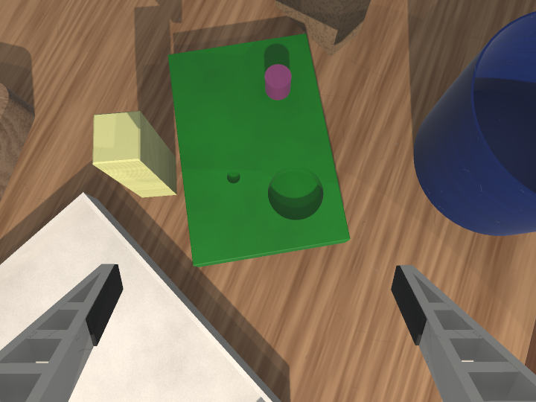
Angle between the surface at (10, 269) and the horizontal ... 90°
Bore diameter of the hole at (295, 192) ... 36 millimetres
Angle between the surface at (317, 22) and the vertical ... 0°
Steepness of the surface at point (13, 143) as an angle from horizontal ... 90°
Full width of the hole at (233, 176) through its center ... 9 millimetres
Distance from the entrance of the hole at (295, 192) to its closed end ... 12 millimetres
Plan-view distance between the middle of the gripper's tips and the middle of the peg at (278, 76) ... 130 millimetres
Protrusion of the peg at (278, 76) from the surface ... 16 millimetres
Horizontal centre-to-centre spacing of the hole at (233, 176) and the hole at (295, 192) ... 42 millimetres
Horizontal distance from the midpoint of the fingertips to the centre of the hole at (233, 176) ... 70 millimetres
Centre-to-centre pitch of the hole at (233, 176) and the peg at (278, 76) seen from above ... 70 millimetres
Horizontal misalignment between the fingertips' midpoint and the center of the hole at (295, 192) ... 59 millimetres
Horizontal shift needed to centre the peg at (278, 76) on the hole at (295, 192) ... 75 millimetres
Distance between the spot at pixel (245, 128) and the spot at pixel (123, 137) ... 86 millimetres
